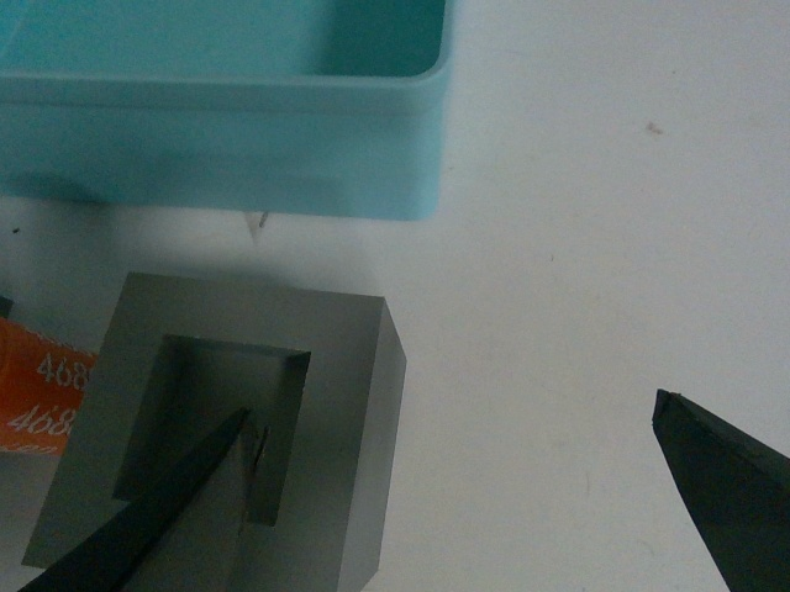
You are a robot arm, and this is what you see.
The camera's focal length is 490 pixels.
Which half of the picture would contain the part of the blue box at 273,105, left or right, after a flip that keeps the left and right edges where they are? left
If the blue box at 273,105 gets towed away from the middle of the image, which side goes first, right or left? left
